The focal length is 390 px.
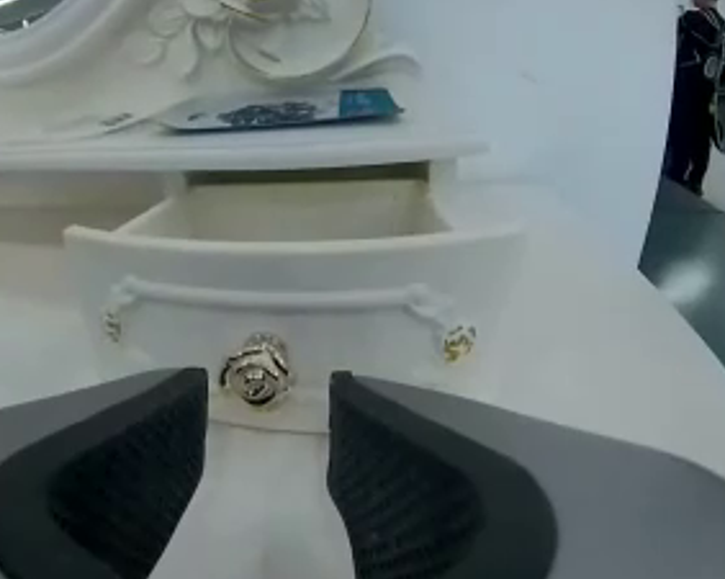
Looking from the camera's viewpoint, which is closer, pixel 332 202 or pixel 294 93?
pixel 332 202

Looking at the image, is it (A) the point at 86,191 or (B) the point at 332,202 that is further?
(A) the point at 86,191

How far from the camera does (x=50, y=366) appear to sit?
168 mm

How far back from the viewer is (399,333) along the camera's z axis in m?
0.132

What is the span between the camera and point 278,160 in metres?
0.166

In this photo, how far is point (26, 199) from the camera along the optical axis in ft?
1.000

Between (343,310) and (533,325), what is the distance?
134mm

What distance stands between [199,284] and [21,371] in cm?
14.2

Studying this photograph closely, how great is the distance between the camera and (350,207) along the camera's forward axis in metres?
0.197

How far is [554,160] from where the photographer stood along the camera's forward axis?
0.340m

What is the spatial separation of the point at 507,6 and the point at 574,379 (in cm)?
26.6

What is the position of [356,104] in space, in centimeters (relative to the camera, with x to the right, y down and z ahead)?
(-0.1, -11.3, 22.3)

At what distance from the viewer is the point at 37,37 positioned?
0.684ft

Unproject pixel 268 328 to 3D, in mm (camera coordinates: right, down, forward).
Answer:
(-29, 13, 124)

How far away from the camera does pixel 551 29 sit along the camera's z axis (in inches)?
10.59

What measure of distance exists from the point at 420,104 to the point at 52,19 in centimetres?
32.5

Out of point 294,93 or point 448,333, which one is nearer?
point 448,333

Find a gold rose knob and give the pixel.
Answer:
(255, 369)
